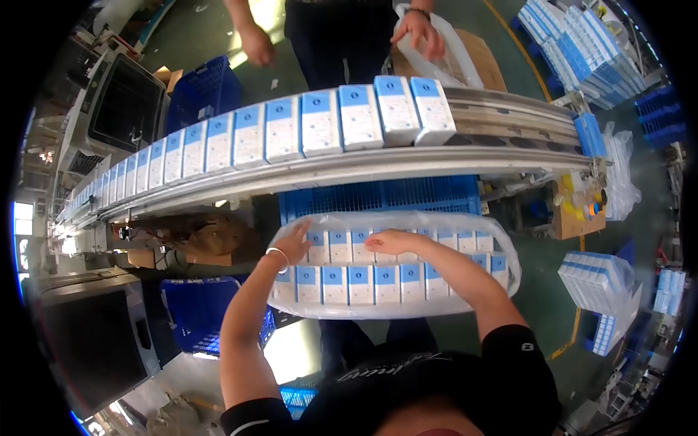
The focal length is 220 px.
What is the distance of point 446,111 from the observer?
0.357 m

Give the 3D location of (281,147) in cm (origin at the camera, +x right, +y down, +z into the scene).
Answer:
(-12.9, -12.4, 35.5)

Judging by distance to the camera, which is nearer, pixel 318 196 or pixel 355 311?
pixel 355 311

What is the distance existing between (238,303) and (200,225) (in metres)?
0.564

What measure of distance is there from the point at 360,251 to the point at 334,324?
0.321m

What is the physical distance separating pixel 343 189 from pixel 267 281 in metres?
0.478

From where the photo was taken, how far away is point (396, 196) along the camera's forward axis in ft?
2.702

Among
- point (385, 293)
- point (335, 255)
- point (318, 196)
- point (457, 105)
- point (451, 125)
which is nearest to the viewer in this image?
point (451, 125)

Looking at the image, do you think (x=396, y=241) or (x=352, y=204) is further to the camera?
(x=352, y=204)

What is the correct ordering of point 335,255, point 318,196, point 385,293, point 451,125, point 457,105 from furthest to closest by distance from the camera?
point 318,196, point 335,255, point 385,293, point 457,105, point 451,125

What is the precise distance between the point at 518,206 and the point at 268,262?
155.2 centimetres

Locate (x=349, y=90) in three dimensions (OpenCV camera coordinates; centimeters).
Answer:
(-1.3, -23.6, 36.0)

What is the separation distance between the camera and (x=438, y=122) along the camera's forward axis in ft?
1.167

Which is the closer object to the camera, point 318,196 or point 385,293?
point 385,293

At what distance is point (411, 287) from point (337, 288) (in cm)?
18.7

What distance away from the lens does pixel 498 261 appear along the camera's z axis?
21.28 inches

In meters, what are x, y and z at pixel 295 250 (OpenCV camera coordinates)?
(-0.148, 0.073, 0.527)

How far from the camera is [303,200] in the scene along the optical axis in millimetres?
817

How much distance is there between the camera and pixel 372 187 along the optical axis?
32.44 inches

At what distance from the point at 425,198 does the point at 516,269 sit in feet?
1.432

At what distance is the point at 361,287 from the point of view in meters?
0.546

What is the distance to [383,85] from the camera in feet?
1.180

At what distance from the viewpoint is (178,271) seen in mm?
1274
